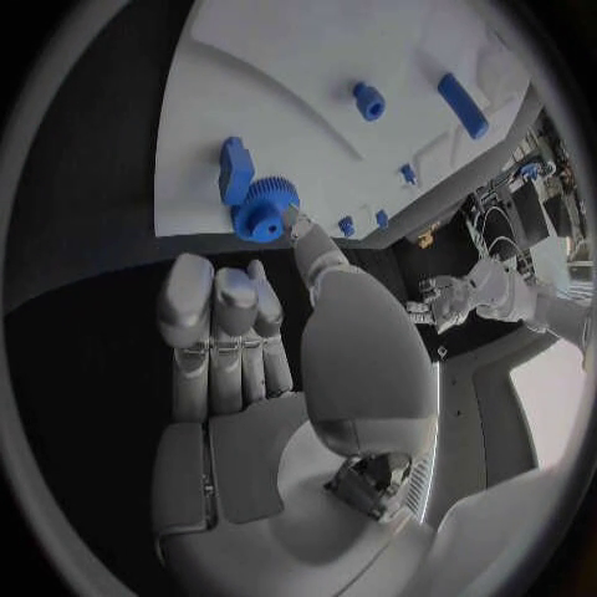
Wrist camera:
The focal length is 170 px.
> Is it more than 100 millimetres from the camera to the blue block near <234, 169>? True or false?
False.
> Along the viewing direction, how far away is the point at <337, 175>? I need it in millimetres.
Its depth is about 139 millimetres.
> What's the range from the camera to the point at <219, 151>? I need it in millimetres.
77 millimetres from the camera.
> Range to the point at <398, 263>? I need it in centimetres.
207.9 centimetres.
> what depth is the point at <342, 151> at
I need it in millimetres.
That's 112 millimetres.
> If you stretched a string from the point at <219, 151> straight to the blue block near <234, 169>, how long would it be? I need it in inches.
roughly 1.0 inches
